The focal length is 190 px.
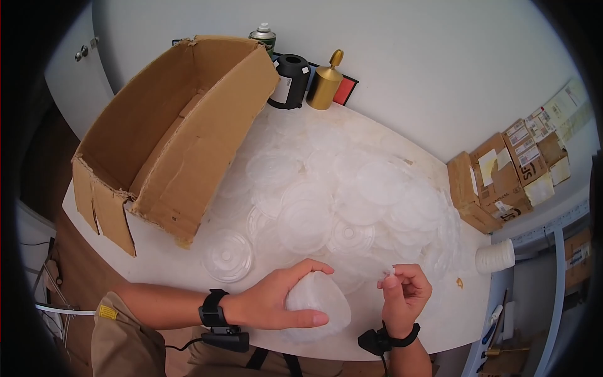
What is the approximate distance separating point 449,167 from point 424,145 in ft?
0.417

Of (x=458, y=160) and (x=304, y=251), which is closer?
(x=304, y=251)

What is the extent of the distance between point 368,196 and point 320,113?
0.900ft

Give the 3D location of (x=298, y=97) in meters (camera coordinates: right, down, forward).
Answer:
(-0.032, -0.246, 0.427)

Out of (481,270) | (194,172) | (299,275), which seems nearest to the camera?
(194,172)

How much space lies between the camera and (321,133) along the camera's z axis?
1.305 feet

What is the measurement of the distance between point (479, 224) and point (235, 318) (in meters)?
0.711

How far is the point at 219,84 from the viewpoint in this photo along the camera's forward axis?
19.6 centimetres

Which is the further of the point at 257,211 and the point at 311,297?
the point at 257,211

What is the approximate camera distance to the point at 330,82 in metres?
0.397

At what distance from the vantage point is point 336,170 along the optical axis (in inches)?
13.42

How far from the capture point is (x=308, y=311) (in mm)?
182

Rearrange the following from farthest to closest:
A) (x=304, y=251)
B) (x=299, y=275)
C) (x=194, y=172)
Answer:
1. (x=304, y=251)
2. (x=299, y=275)
3. (x=194, y=172)

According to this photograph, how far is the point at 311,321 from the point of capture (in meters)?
0.179

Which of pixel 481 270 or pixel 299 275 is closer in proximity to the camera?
pixel 299 275

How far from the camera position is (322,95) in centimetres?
43.3

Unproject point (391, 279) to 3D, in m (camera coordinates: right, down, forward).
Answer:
(0.099, 0.100, 0.208)

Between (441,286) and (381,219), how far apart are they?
0.283m

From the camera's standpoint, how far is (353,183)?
1.055 feet

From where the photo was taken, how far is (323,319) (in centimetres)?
18.1

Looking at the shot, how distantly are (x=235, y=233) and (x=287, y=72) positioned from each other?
0.337 m

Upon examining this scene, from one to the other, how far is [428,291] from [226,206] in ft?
1.093

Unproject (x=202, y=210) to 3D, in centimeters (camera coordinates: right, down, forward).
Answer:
(-12.7, 1.5, 20.2)
